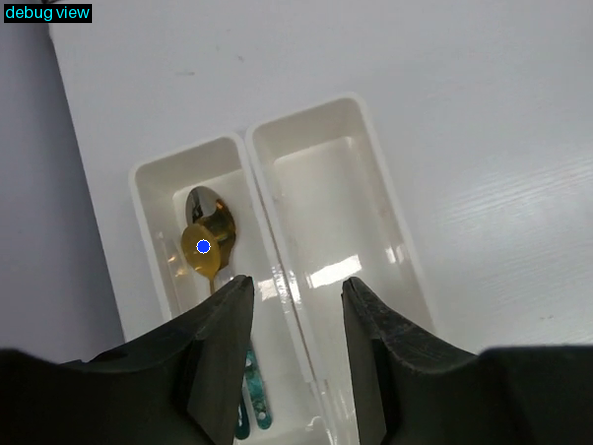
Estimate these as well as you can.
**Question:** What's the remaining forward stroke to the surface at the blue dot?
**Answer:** Approx. 0.122m.

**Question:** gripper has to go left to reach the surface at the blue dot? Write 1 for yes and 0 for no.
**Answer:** 1

